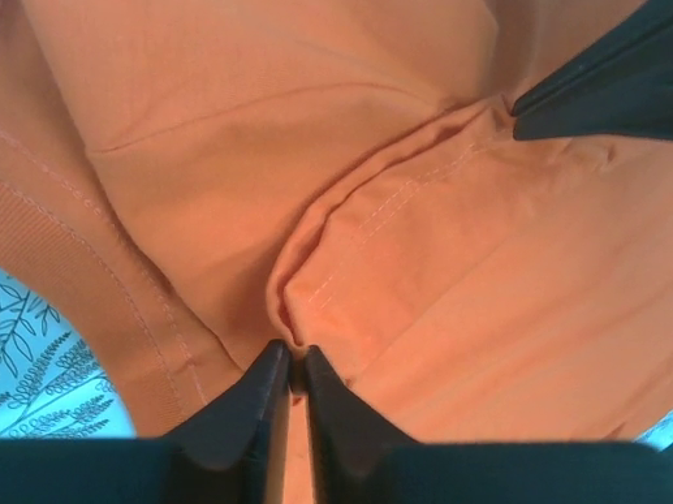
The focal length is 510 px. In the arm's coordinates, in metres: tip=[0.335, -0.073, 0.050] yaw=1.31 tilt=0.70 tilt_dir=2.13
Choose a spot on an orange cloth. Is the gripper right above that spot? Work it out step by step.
Orange cloth: pixel (220, 163)
Going straight down, the gripper lands at: (271, 333)
Gap right in the image: about -0.013 m
Gap up in the image: about 0.052 m
Image right, in the arm's axes = (cos(yaw), sin(yaw)) = (cos(1.31), sin(1.31)) = (0.258, 0.966)
Image up, in the arm's axes = (-sin(yaw), cos(yaw)) = (-0.966, 0.258)
Move = gap right * image right + gap up * image up = -0.013 * (0.258, 0.966) + 0.052 * (-0.966, 0.258) = (-0.054, 0.001) m
New position = tip + move = (0.335, -0.073) + (-0.054, 0.001) = (0.281, -0.072) m
Length of the move = sqrt((-0.054)^2 + 0.001^2) = 0.054 m
Lined up (within 0.02 m)? 0.054 >= 0.02, so no
